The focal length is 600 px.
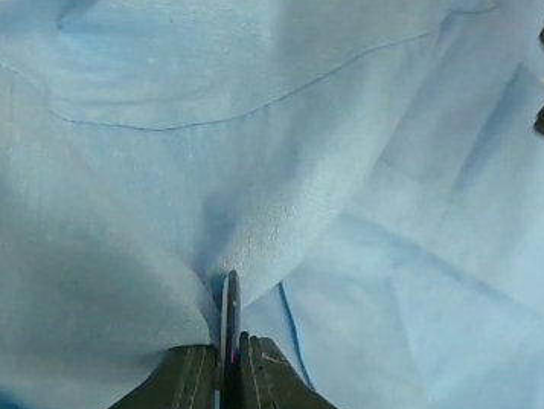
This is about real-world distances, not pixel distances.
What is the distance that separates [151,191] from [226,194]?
0.082ft

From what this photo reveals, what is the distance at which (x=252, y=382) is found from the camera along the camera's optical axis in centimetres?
10.4

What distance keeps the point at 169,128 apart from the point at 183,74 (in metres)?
0.02

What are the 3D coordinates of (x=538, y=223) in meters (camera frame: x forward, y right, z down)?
(0.285, 0.122, 0.009)

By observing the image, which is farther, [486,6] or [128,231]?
[486,6]

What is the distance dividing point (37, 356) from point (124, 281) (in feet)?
0.13

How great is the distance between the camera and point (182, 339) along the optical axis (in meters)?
0.14

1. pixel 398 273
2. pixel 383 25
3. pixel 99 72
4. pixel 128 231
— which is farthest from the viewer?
pixel 398 273

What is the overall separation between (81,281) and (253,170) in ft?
0.23

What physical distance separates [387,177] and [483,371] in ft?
0.35

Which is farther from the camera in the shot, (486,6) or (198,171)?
(486,6)

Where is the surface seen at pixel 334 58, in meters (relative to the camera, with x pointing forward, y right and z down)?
(0.220, 0.022, -0.051)

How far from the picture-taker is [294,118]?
0.690 feet

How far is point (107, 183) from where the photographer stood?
0.594 feet

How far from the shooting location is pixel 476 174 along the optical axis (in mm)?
276

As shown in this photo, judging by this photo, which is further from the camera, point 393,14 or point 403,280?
point 403,280

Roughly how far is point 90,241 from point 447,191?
16.8 cm

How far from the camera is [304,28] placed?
0.22 metres

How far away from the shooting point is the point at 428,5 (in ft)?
0.81

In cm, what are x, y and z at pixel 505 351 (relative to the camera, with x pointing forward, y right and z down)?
(28.5, 10.9, 7.0)

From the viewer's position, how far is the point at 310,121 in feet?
0.69

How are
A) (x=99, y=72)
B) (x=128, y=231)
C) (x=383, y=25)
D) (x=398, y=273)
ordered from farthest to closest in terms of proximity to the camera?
1. (x=398, y=273)
2. (x=383, y=25)
3. (x=99, y=72)
4. (x=128, y=231)

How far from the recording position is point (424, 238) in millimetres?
264
